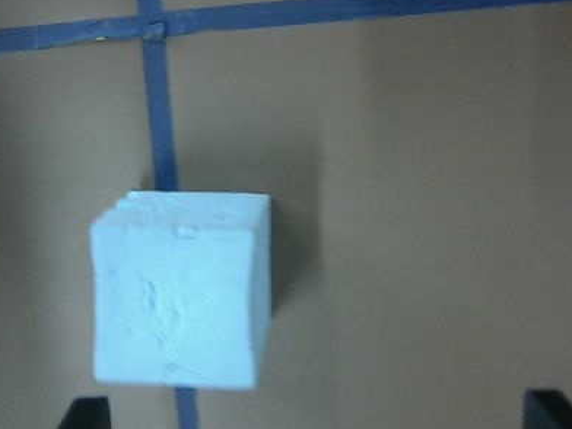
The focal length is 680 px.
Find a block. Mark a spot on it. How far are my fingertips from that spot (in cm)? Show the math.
Where the fingertips would meet: pixel (312, 409), depth ≈ 16.0 cm
Block: pixel (180, 259), depth ≈ 23.4 cm
Forward = object depth - fingertip depth = 23.4 - 16.0 = 7.4 cm
Right of the fingertips ≈ -4.0 cm
Down from the fingertips ≈ -2.5 cm
Straight-line distance = sqrt(forward^2 + right^2 + down^2) = sqrt(7.4^2 + (-4.0)^2 + (-2.5)^2) = 8.8 cm
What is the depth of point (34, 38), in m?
0.282
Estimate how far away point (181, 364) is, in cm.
24.1
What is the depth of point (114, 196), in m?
0.292
